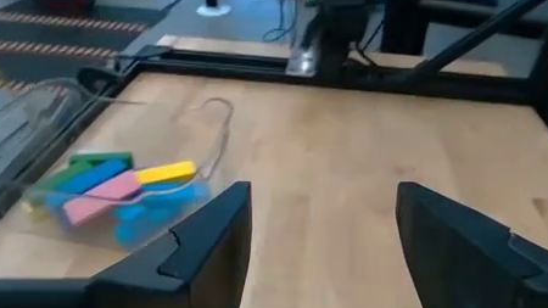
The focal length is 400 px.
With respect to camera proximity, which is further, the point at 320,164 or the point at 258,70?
the point at 258,70

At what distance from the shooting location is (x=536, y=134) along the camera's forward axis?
24.10 inches

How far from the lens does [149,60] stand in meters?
0.762

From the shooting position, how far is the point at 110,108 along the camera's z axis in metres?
0.654

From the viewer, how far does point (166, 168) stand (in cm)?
48.4

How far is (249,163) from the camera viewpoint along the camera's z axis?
0.546 metres

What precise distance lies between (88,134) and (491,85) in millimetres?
697

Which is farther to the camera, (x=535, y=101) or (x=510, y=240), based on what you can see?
(x=535, y=101)

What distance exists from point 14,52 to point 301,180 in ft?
9.995

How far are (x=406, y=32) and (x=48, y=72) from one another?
2405 mm

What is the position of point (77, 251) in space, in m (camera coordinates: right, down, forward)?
(-0.209, 0.103, 0.429)

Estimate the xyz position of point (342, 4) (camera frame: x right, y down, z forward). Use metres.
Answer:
(0.111, -0.242, 0.623)

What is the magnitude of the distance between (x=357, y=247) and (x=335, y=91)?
0.351 m

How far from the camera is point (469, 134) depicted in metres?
0.609

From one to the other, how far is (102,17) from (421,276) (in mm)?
3833

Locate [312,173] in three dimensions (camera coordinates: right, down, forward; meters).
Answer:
(0.052, 0.026, 0.533)

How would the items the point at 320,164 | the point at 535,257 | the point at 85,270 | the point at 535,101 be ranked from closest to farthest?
the point at 535,257
the point at 85,270
the point at 320,164
the point at 535,101

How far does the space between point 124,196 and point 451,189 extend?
400mm

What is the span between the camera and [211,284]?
7.1cm

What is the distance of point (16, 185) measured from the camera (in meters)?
0.466

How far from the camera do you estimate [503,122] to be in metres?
0.640

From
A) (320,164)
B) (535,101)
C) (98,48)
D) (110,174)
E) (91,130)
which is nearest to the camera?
(110,174)

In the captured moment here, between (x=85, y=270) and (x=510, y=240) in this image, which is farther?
(x=85, y=270)
